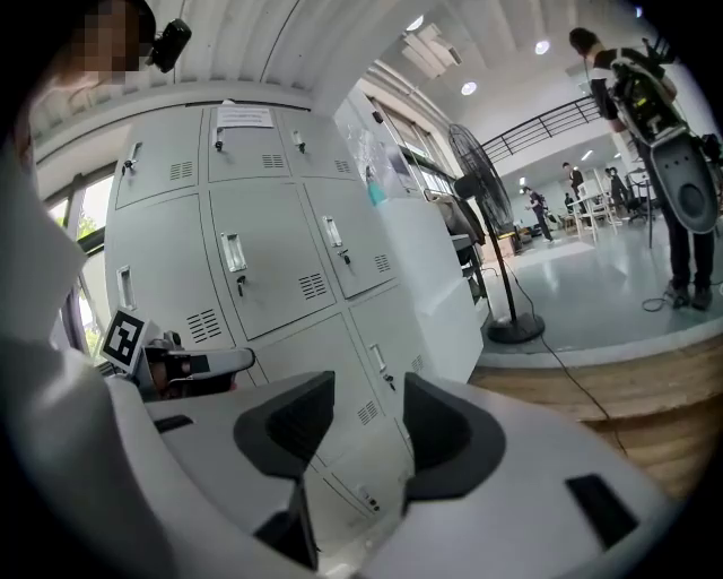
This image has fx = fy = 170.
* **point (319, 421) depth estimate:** 7.8 centimeters
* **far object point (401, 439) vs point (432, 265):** Point (432, 265)
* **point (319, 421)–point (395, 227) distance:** 72.7 centimeters
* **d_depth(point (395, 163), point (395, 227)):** 102.2 centimeters
